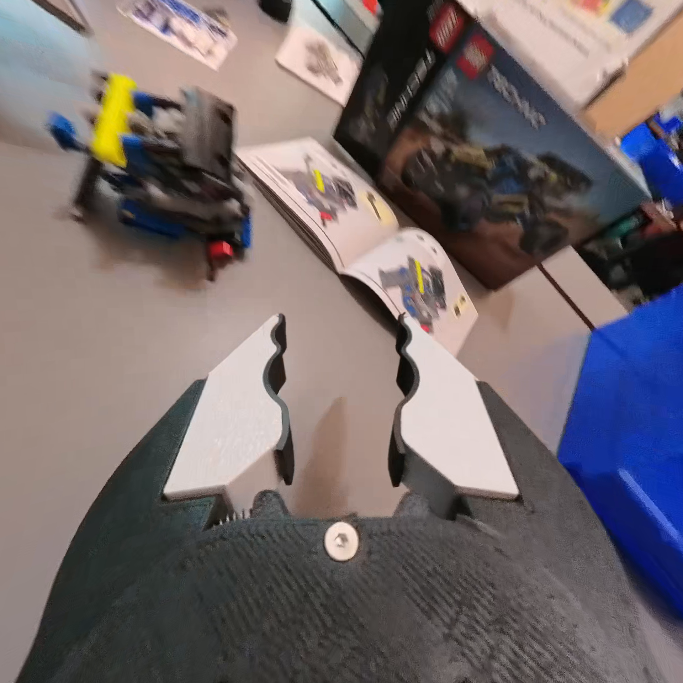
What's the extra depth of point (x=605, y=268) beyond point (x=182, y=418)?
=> 152.5 centimeters
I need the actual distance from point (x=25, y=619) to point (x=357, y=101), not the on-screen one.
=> 39.8 centimeters
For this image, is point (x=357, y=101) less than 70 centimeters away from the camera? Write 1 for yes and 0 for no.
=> 1
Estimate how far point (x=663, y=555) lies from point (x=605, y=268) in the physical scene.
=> 193.4 centimeters
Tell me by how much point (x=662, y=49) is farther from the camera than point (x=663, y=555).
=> 5.9 centimeters
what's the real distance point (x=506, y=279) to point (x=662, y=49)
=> 25.9 centimeters
